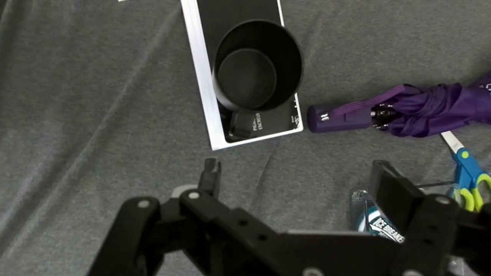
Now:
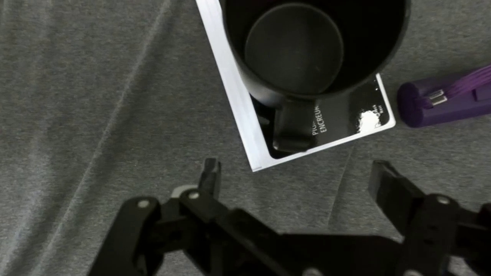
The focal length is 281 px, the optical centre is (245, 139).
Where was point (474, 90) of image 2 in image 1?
[344, 115]
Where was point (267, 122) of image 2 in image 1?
[225, 116]
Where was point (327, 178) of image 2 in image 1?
[259, 159]
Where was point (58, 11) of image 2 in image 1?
[79, 15]
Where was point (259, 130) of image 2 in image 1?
[220, 123]
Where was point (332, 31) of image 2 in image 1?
[271, 70]
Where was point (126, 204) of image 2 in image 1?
on the gripper
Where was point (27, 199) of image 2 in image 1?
[38, 154]
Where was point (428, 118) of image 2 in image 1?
[320, 128]
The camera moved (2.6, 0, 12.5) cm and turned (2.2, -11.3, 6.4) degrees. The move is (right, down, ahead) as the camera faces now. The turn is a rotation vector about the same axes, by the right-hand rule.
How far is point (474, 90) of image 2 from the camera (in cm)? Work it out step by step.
In image 1: (344, 115)
Lens distortion: small
Corrected for the turn = (344, 115) rotated by (-2.2, 11.3, -6.4) degrees = (408, 109)
Shift in x = 408 - 474 = -66 px
Pixels from centre = 408 - 245 = 163 px
Depth = (focal length * move right - pixels from centre * move ahead) / shift = (281 * 2.6 - 163 * 12.5) / (-66) = (730.6 - 2037.5) / (-66) = -1306.9 / (-66) = 19.8 cm
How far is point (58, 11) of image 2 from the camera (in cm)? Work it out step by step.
In image 1: (79, 15)
Lens distortion: small
Corrected for the turn = (79, 15) rotated by (-2.2, 11.3, -6.4) degrees = (138, 52)
Shift in x = 138 - 58 = 80 px
Pixels from centre = 138 - 245 = -107 px
Depth = (focal length * move right - pixels from centre * move ahead) / shift = (281 * 2.6 - (-107) * 12.5) / 80 = (730.6 - (-1337.5)) / 80 = 2068.1 / 80 = 25.9 cm
